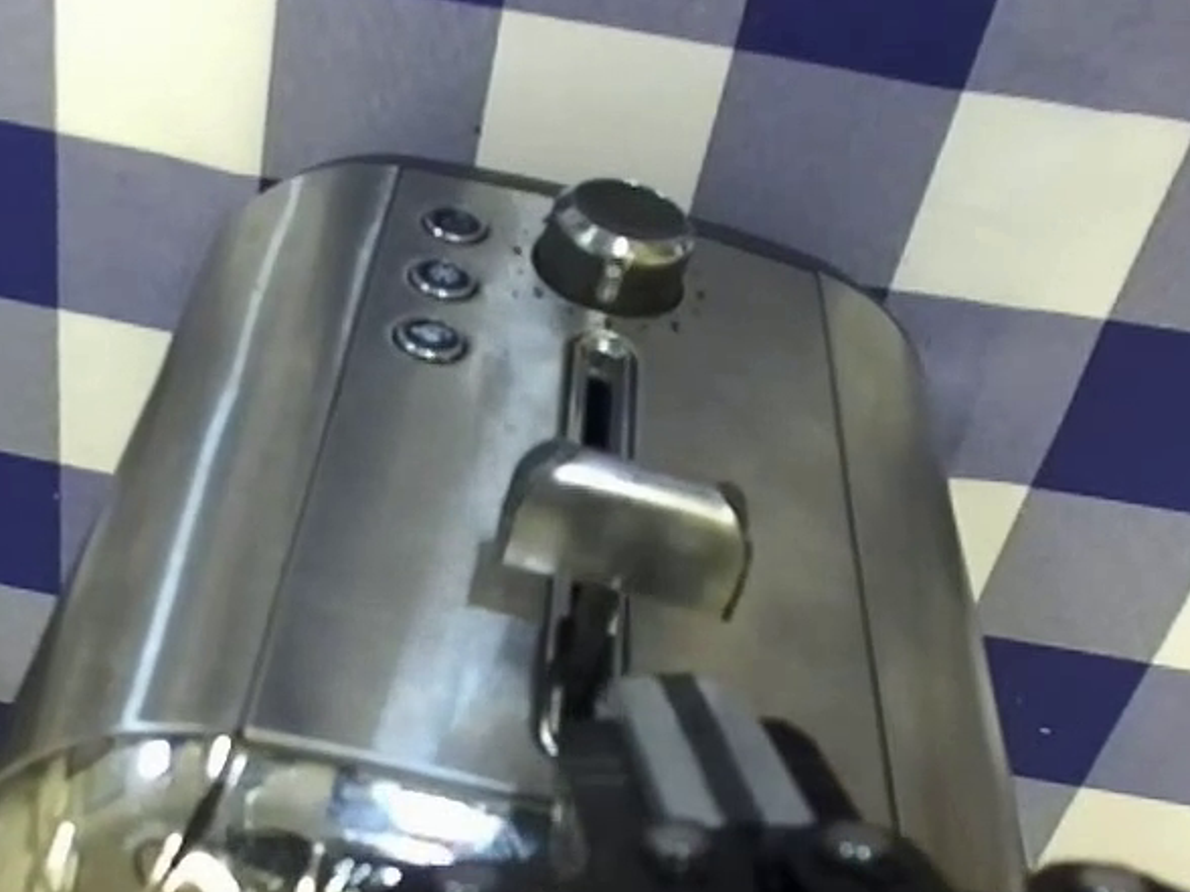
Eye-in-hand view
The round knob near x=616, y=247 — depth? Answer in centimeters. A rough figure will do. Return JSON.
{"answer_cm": 24}
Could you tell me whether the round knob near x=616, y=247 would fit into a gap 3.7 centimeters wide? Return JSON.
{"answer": true}
